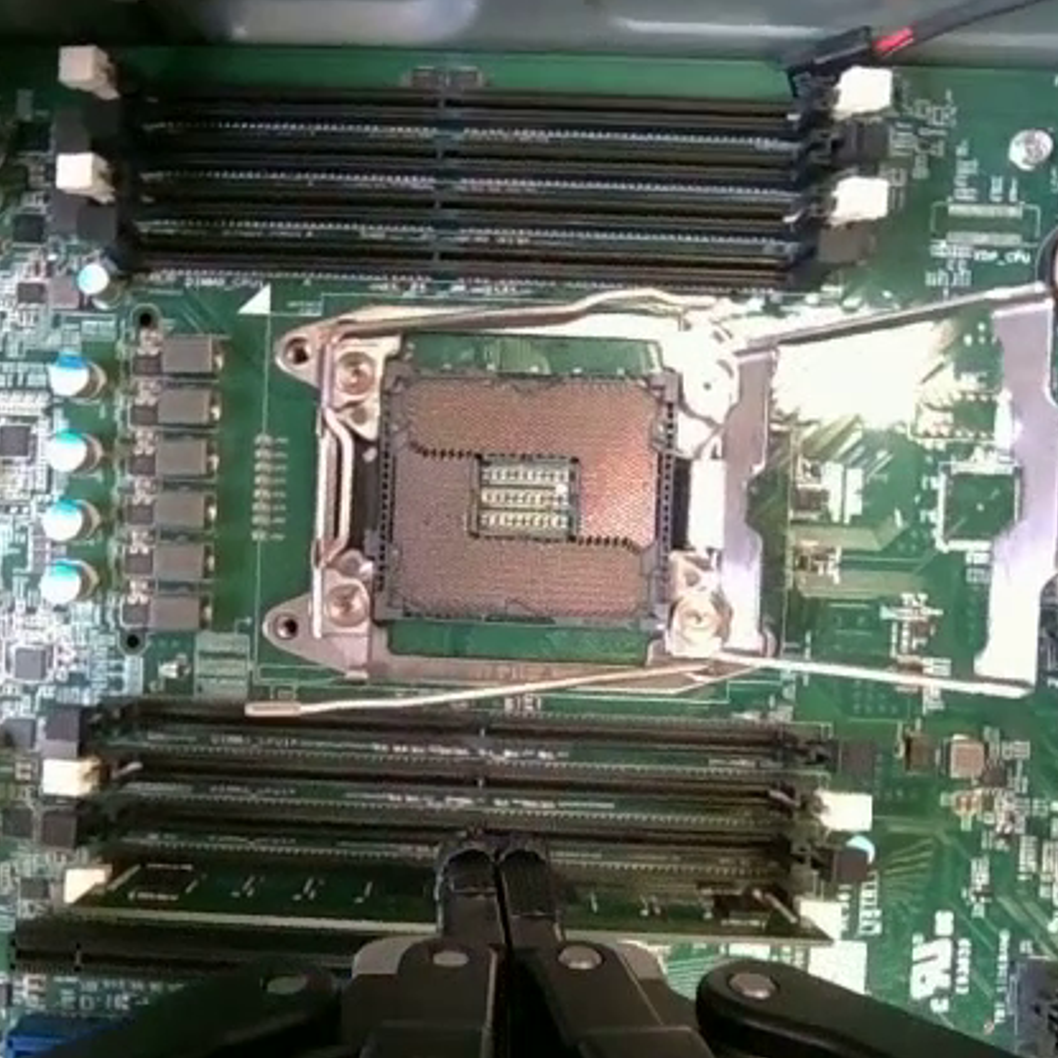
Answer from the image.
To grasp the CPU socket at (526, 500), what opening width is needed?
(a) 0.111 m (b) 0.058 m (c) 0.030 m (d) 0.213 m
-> b
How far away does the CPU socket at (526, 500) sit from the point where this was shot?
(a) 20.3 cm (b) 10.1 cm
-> a
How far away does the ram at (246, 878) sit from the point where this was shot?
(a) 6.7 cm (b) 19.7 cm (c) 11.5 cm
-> b
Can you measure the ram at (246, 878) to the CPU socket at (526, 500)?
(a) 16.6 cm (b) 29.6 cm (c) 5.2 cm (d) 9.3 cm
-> d
